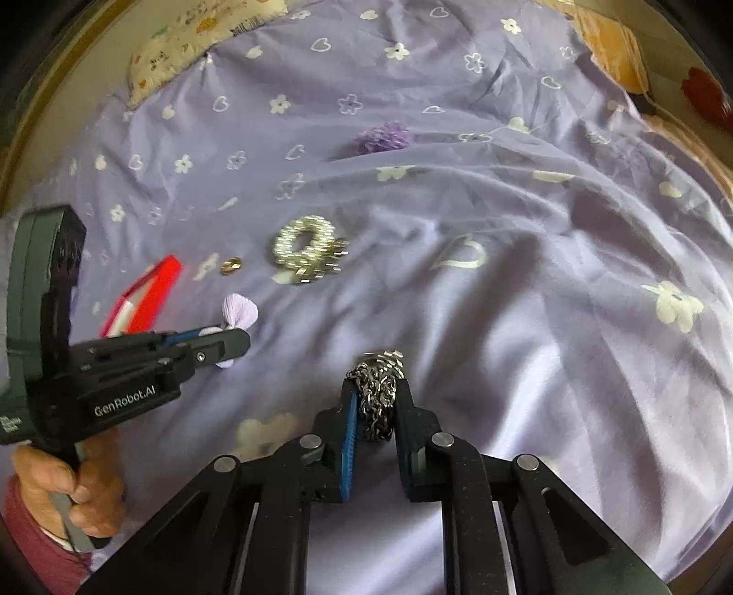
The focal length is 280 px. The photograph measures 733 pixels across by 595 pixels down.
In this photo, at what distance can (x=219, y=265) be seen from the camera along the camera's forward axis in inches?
11.05

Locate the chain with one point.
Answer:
(376,388)

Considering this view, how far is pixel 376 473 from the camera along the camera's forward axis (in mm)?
99

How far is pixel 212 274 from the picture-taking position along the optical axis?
10.85 inches

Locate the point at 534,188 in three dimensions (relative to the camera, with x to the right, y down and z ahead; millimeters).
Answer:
(129, -99, 181)

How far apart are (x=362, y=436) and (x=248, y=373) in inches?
3.58

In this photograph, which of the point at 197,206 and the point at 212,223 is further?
the point at 197,206

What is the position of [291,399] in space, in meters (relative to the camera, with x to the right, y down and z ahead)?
(-0.043, 0.046, 0.141)

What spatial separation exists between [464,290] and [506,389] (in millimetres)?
60

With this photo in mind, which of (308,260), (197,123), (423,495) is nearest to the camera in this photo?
(423,495)

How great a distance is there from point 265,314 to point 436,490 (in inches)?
6.74

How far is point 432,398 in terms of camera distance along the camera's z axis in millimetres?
117

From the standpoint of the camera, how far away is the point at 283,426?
0.131m

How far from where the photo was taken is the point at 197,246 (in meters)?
0.349

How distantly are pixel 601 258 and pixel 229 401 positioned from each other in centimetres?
24.2

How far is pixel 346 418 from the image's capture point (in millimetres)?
92

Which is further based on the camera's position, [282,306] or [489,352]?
[282,306]

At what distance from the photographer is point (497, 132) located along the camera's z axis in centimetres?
29.9
